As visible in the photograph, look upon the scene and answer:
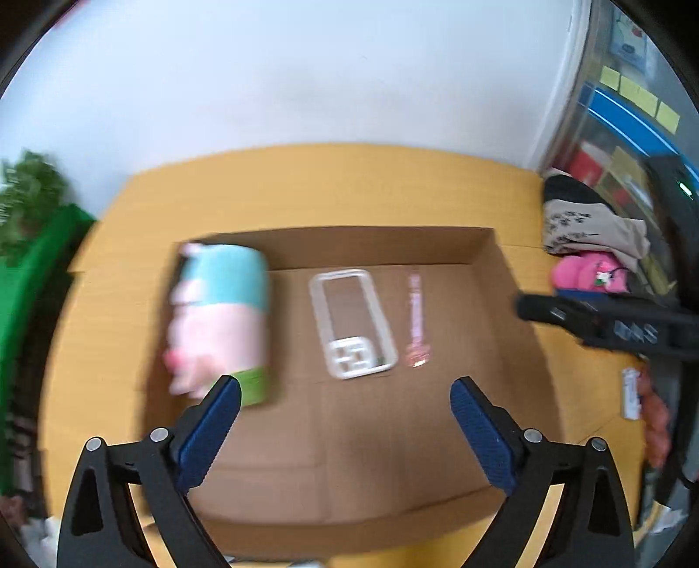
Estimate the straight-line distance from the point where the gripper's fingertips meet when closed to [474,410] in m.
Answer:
0.067

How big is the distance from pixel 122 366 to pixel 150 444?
333mm

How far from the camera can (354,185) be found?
50.1cm

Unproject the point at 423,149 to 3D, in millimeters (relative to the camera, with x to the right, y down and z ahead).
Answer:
(215, -416, 637)

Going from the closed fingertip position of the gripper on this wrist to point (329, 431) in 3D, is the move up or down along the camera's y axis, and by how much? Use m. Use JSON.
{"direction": "down", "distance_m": 0.102}

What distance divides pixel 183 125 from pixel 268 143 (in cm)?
24.5

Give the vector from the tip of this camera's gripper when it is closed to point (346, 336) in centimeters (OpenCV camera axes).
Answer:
(0.2, 0.8, 18.5)

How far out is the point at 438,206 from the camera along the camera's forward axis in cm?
48.8

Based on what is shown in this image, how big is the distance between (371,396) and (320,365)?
0.219 feet

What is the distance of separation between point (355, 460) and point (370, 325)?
0.160 metres

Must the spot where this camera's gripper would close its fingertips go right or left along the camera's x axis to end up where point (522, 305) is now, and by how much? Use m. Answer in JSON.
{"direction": "right", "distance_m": 0.109}

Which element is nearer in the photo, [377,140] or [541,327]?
[541,327]

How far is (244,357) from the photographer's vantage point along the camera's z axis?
8.87 inches

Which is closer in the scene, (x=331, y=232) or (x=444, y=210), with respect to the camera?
(x=331, y=232)

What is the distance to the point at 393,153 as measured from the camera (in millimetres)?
603

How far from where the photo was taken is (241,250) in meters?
0.274

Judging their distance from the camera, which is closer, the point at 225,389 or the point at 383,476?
the point at 225,389

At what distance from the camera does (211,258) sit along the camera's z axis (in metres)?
0.246

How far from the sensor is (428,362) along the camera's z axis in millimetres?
305

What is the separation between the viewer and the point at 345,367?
0.294 m

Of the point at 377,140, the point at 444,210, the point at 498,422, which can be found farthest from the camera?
the point at 377,140

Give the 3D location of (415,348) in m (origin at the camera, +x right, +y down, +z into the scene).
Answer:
(0.084, 0.059, 0.312)

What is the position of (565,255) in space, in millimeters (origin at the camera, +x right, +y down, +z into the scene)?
(496, -99, 449)

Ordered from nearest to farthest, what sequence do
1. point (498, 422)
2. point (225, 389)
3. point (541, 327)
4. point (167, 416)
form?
1. point (498, 422)
2. point (225, 389)
3. point (167, 416)
4. point (541, 327)

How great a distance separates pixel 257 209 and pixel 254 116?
313mm

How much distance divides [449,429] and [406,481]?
0.076 meters

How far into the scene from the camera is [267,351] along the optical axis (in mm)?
298
